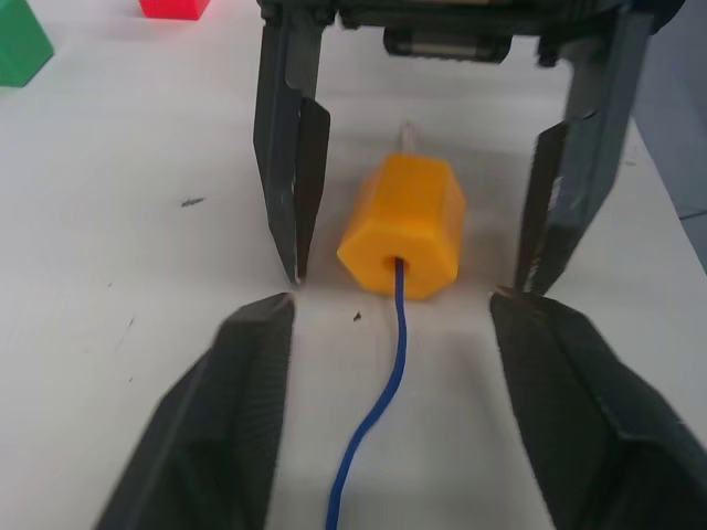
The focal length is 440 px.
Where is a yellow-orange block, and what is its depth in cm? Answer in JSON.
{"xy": [403, 226], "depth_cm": 10.2}
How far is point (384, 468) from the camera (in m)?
0.095
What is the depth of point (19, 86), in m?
0.185
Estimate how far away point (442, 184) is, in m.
0.111
